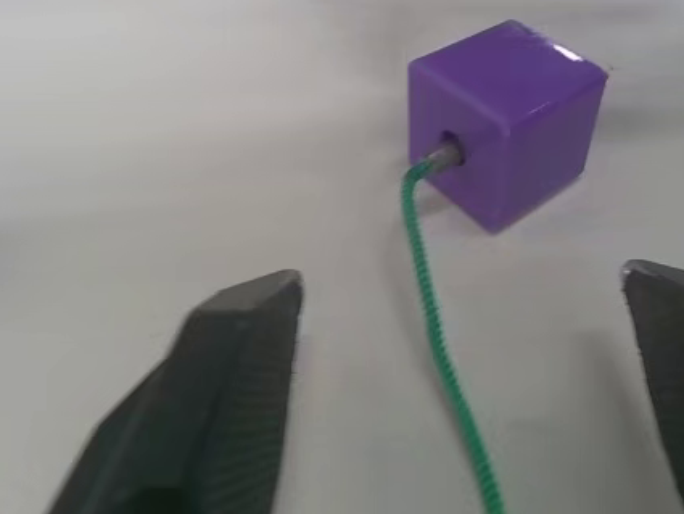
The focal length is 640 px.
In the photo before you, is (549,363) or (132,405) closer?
(132,405)

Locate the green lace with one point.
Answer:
[443, 363]

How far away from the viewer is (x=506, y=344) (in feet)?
0.375

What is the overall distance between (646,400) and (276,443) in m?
0.063

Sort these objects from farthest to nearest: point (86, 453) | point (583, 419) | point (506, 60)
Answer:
point (506, 60) > point (583, 419) > point (86, 453)

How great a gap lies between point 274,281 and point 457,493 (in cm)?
4.3

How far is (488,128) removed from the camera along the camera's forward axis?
0.392ft

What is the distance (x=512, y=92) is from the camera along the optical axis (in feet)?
0.398

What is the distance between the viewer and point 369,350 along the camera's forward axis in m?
0.117

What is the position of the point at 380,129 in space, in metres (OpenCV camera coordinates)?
(0.010, -0.032, 0.160)

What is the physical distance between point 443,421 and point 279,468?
0.113 ft

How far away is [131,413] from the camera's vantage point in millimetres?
67

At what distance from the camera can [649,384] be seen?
86 mm

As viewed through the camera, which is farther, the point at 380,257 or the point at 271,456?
the point at 380,257

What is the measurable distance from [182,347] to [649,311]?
0.062 metres

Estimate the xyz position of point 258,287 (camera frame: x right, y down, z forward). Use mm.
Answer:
(-12, 4, 91)

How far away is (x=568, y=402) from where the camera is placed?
10.5 centimetres

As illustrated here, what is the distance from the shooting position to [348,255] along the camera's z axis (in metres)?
0.133
